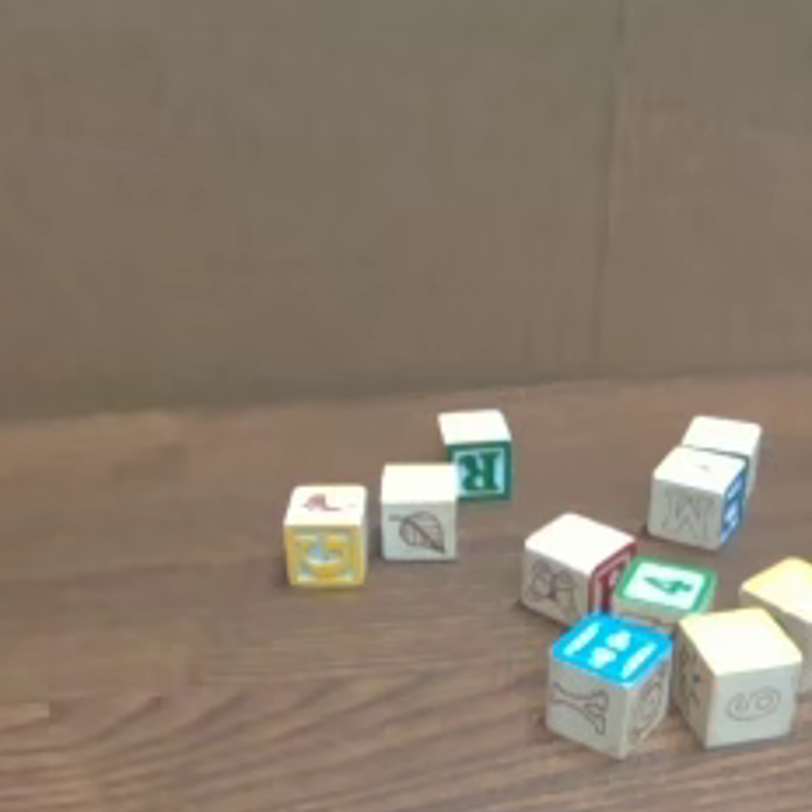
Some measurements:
<question>Measure the pale cube @ (740,659) to the numbered block @ (614,652), straight line. Answer in inches.</question>
<answer>roughly 1.5 in</answer>
<question>Is the pale cube @ (740,659)'s width under 3 in?</question>
<answer>yes</answer>
<question>depth from camera for the pale cube @ (740,659)
Answer in inches.</question>
<answer>roughly 14.0 in</answer>
<question>What's the minimum gripper opening that fits around the numbered block @ (614,652) (inches)?</question>
<answer>roughly 1.6 in</answer>
<question>please estimate depth for the numbered block @ (614,652)
Answer in inches.</question>
<answer>roughly 14.1 in</answer>
